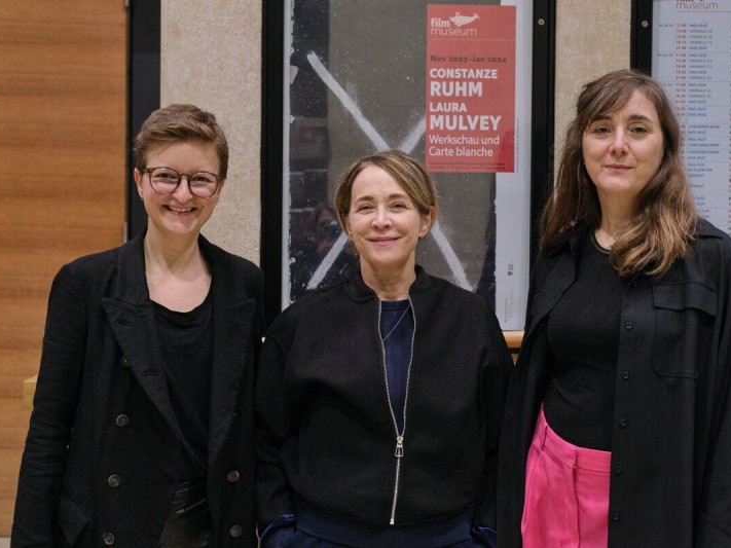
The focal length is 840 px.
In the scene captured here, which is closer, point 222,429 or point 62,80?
point 222,429

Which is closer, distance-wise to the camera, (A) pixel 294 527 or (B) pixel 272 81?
(A) pixel 294 527

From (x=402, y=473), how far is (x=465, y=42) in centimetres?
195

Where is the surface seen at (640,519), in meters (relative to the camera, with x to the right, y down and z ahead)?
(0.62, 0.55, 1.88)

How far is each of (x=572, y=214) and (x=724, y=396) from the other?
1.94 ft

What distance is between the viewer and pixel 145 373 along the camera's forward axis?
76.9 inches

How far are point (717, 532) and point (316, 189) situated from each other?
2.01 metres

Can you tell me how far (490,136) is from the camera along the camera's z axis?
3.34 m

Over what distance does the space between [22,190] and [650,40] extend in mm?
2659

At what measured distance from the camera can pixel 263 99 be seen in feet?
10.8

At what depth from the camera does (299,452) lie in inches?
83.5

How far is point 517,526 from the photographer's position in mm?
2095

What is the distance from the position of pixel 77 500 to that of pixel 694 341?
1466 millimetres

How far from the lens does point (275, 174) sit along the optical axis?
10.9 feet

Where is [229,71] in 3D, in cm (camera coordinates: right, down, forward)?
(-53, -79, 330)

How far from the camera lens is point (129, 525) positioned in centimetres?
197

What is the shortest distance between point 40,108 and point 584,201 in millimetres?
2432

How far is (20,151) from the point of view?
3.58 meters

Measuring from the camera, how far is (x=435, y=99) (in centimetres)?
333

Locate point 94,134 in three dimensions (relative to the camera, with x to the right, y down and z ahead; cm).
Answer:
(-114, -59, 354)
